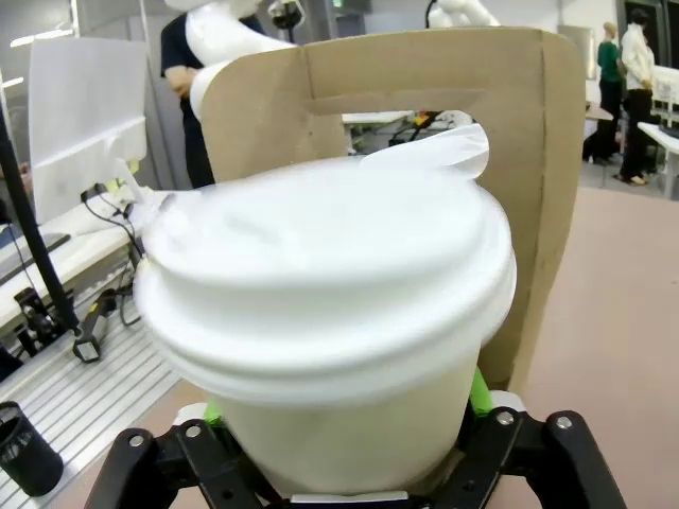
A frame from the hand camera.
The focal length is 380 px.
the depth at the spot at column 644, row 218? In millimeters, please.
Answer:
About 461 millimeters.
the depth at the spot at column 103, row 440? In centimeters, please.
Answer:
About 41.6 centimeters.
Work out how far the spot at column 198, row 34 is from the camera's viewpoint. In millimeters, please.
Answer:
About 618 millimeters.
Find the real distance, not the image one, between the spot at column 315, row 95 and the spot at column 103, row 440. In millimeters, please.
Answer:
About 516 millimeters.
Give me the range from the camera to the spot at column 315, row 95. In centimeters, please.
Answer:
About 13.9 centimeters.
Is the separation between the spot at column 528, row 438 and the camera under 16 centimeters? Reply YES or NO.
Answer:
YES.
